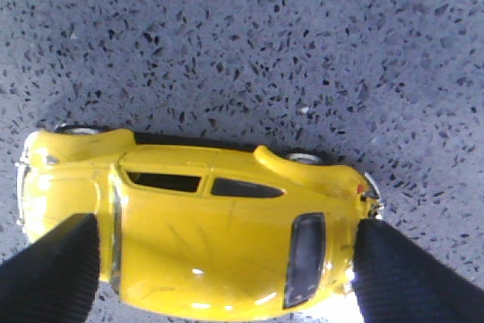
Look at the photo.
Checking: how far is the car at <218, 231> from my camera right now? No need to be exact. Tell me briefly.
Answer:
The distance from the camera to the car at <218, 231> is 11 centimetres.
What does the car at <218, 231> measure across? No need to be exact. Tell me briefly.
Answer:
The car at <218, 231> is approximately 5 centimetres in width.
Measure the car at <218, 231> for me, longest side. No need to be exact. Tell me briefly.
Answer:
The real-world length of the car at <218, 231> comes to approximately 9 centimetres.
